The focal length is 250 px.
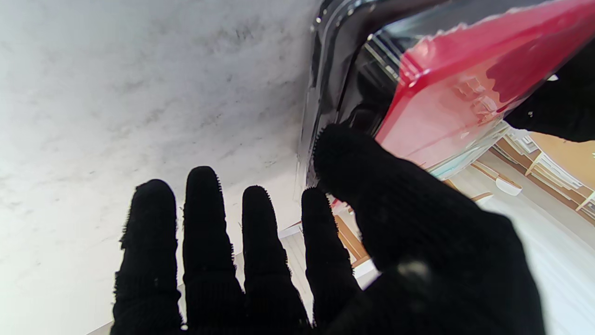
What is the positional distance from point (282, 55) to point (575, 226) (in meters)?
0.71

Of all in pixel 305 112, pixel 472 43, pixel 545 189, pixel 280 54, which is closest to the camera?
pixel 472 43

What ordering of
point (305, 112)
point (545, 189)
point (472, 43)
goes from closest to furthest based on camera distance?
point (472, 43) → point (305, 112) → point (545, 189)

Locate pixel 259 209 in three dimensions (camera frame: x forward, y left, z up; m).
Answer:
(0.133, 0.015, -0.020)

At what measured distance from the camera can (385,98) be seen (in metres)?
0.09

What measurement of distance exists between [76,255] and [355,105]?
0.19m

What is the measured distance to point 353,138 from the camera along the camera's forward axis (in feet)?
0.26

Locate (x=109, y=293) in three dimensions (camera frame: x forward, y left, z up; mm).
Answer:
(250, 177, -121)

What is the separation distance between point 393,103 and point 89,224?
167 millimetres

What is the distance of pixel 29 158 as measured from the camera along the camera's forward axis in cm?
9.3

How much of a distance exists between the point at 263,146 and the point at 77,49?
10.6 cm

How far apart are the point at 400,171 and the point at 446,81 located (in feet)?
0.15

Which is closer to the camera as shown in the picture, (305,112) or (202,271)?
(202,271)

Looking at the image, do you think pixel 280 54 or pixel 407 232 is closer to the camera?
pixel 407 232

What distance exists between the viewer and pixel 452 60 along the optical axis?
0.266 feet

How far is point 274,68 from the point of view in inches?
4.61

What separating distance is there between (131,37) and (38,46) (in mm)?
23

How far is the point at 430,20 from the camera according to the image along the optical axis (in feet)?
0.27

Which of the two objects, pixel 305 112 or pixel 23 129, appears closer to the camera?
pixel 23 129

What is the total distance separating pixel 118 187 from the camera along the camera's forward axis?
0.429 feet

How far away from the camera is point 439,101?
10.0cm

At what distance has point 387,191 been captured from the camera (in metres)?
0.06

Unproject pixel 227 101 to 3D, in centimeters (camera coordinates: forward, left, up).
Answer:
(11.9, 2.9, 3.3)
